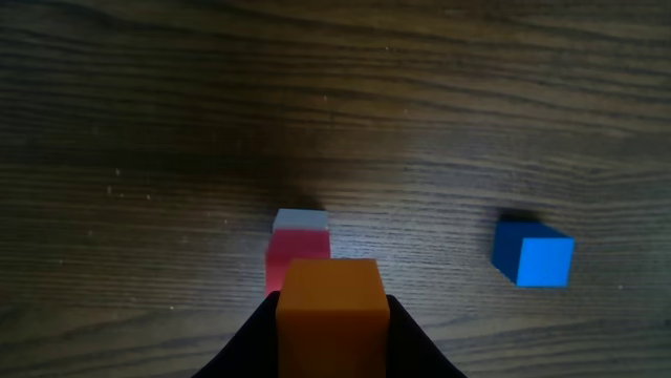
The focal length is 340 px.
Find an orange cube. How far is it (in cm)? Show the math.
Location: (331, 315)
Edge pixels: (276, 318), (389, 318)
Size in the image = 389 - 276 = 113 px
Physical size ≈ 2.6 cm
Depth = focal length × physical size / size in the image = 340 × 2.6 / 113 = 7.8 cm
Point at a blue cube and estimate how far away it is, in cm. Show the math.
Location: (532, 255)
Edge pixels: (528, 286), (537, 222)
Size in the image = √((537 - 528)² + (286 - 222)²) = 65 px
Physical size ≈ 3.4 cm
Depth = focal length × physical size / size in the image = 340 × 3.4 / 65 = 17.8 cm
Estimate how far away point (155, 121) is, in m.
0.172
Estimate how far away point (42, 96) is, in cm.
16.8
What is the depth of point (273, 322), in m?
0.086
